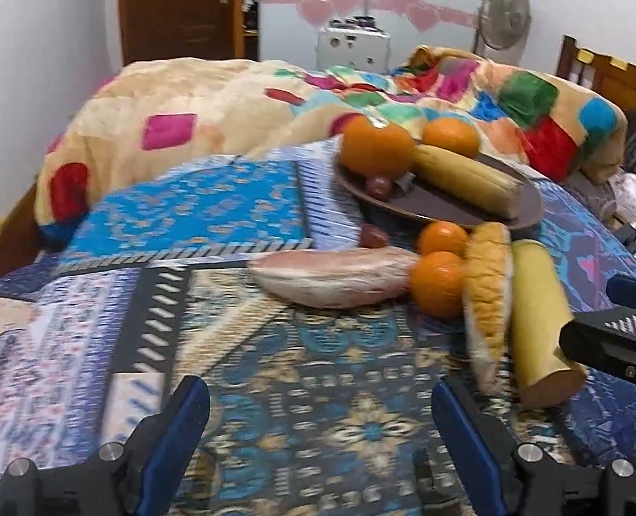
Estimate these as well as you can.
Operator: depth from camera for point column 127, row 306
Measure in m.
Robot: 0.187m.
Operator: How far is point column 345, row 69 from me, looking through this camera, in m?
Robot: 1.043m, roughly.
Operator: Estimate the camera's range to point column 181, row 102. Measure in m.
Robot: Close to 0.568m.
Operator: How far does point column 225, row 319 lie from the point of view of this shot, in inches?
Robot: Close to 7.1in.
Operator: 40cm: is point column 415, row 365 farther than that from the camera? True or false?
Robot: False
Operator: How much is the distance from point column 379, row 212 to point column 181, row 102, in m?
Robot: Around 0.490m.
